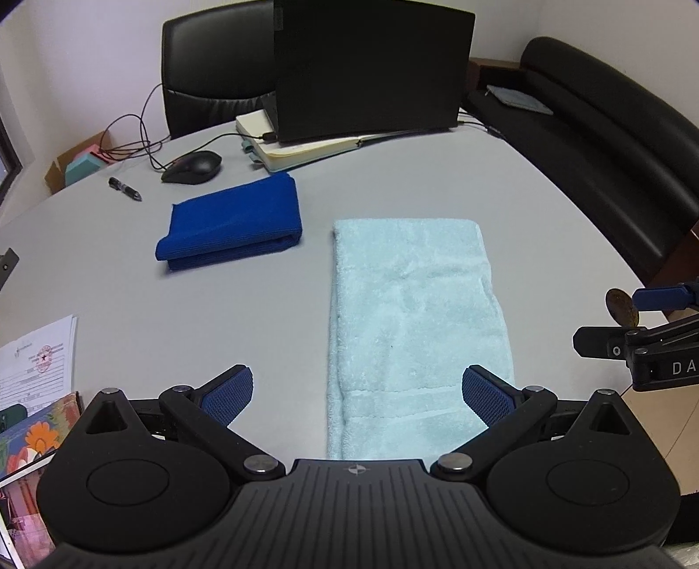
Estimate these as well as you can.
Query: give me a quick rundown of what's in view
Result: A grey-white table with two cloths on it, one light blue and one dark blue, plus a mouse, a pen and a laptop resting on some books or papers. Black gripper fingers stick in along the bottom edge, and there are papers at the left. Behind the table are a black chair and a dark couch.
Query: Looking at this photo, what's the depth of the pen seen at (125,189)? I need it in mm. Roughly is fine.
Result: 440 mm
Query: Which is closer to where the photo was taken from, the folded dark blue cloth seen at (232,224) or the light blue towel seen at (417,325)?
Result: the light blue towel
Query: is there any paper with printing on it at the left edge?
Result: yes, a white sheet with a red stamp
Query: distance camera the open notebook seen at (302,146)
I need it in mm. Roughly is fine.
Result: 445 mm
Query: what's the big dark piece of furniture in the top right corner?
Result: a black couch
Query: Tell me how far into the scene the black mouse seen at (192,167) sits, measured from the camera. I need it in mm. Roughly is fine.
Result: 432 mm
